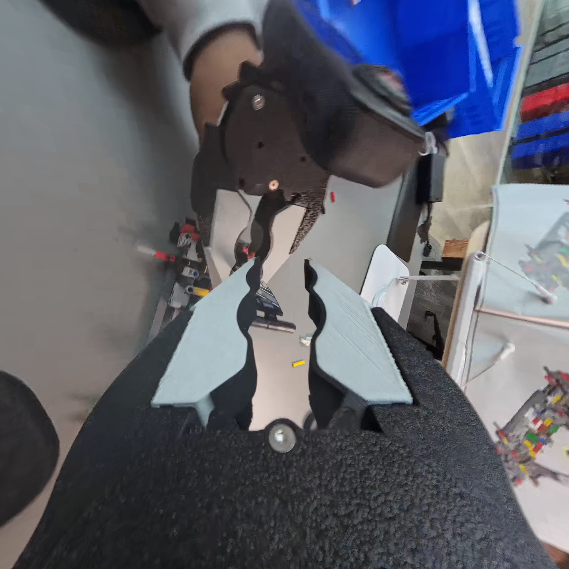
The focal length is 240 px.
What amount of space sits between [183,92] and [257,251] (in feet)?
0.585

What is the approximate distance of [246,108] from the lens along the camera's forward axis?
0.412 ft

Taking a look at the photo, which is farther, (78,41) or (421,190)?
(421,190)

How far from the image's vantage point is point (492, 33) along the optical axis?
0.538 meters

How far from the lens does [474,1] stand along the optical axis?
0.495 m

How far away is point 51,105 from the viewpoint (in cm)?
17.9

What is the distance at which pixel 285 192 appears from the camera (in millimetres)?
164

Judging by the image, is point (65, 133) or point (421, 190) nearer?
point (65, 133)

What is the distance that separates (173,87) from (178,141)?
0.154 feet

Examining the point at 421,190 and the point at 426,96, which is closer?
the point at 426,96

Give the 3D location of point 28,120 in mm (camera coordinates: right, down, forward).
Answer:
(-186, -119, 173)

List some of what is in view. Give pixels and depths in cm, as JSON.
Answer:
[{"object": "panel", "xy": [268, 300], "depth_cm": 16.6}, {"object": "lego build", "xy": [184, 264], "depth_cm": 24.5}, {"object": "instruction booklet", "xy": [535, 431], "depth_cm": 29.9}]

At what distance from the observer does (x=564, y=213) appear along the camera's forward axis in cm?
32.8

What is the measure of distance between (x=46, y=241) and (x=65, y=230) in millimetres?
15

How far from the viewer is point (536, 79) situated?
3453 millimetres

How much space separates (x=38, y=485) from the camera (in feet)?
0.613

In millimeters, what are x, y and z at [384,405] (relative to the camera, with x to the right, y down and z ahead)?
(26, 32, 62)

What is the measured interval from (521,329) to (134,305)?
1.532 feet
